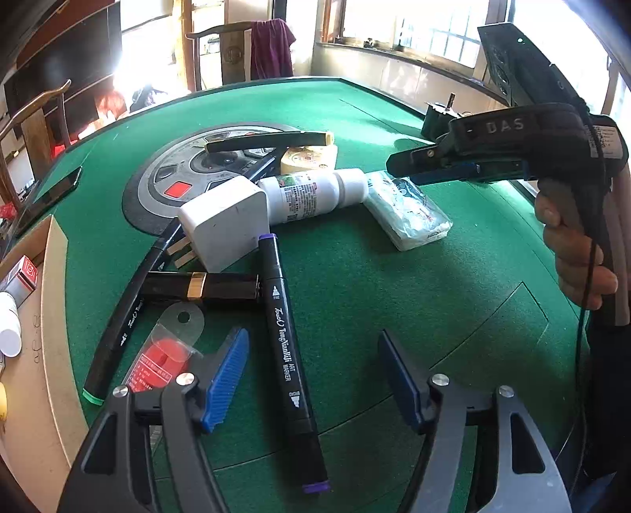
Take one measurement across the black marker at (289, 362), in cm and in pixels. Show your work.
Physical size ≈ 1.1 cm
Edge pixels: (275, 366), (301, 360)
Size in pixels = √((301 − 275)² + (366 − 360)²) = 27 px
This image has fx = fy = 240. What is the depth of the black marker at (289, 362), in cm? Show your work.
Distance from the camera = focal length × physical size / size in pixels = 240 × 1.1 / 27 = 9.8 cm
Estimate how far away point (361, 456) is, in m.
0.088
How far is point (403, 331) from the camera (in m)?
0.129
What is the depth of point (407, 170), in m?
0.139
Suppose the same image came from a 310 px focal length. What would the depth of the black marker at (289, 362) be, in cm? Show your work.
Distance from the camera = focal length × physical size / size in pixels = 310 × 1.1 / 27 = 12.6 cm
